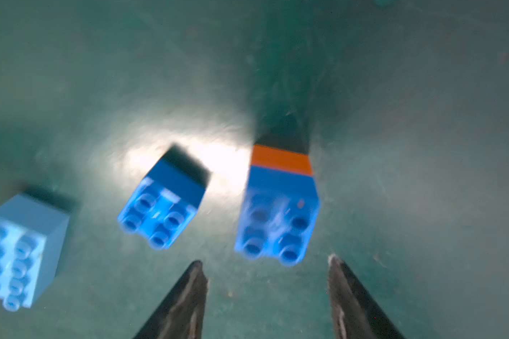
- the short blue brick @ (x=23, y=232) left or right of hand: left
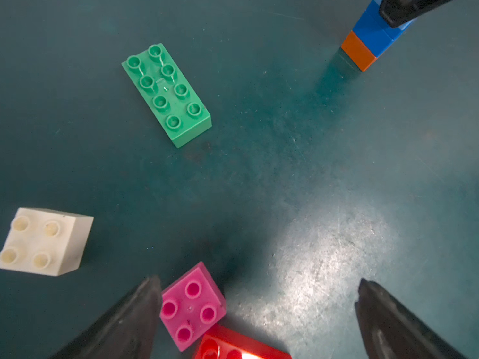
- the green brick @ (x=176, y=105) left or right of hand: left
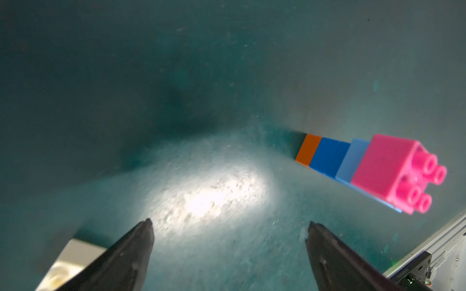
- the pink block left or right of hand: right
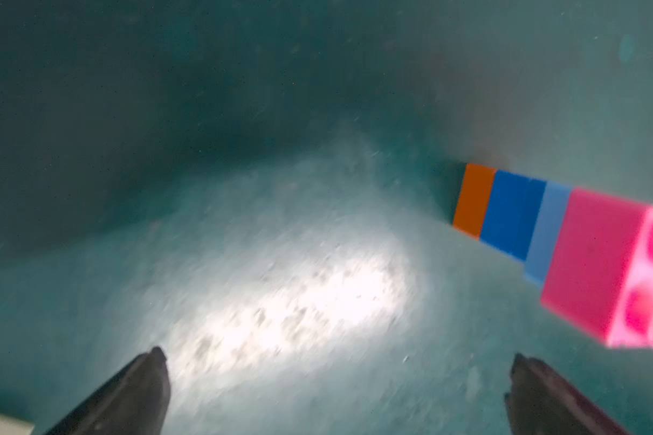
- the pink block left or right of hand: right
